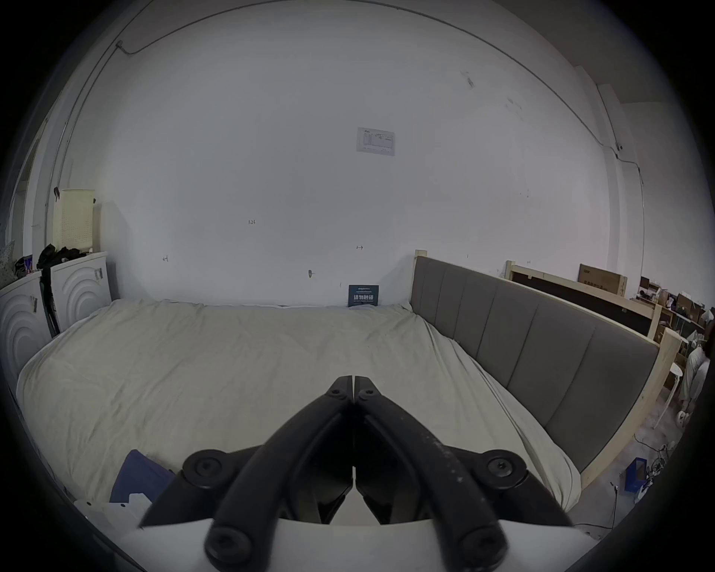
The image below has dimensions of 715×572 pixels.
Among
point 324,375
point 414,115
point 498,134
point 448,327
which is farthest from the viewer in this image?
point 498,134

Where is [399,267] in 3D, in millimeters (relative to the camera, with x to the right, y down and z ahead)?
(247, -114, 1236)

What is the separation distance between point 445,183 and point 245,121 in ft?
4.212

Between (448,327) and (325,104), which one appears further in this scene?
(325,104)

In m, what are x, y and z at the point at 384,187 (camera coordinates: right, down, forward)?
(0.149, -0.565, 1.108)

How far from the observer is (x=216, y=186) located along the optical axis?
94.3cm

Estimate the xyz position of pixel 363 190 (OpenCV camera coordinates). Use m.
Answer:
(0.032, -0.536, 1.094)

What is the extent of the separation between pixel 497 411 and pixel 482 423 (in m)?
0.056

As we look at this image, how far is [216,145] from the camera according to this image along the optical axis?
2.865ft

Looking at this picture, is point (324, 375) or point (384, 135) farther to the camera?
point (384, 135)

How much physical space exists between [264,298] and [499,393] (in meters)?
1.181

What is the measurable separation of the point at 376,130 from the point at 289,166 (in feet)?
1.785

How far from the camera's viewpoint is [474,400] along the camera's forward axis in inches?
17.01

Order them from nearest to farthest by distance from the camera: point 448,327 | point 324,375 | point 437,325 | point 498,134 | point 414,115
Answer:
point 324,375 → point 448,327 → point 437,325 → point 414,115 → point 498,134

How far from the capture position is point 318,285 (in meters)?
1.185

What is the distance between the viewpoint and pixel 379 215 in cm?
114.3

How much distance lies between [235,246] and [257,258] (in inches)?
6.08

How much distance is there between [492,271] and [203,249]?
1.937 m

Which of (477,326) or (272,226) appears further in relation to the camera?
(272,226)

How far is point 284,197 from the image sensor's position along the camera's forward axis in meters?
1.036

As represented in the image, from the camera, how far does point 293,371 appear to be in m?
0.570

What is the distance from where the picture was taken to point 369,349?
71.0cm

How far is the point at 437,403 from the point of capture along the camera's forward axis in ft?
1.481
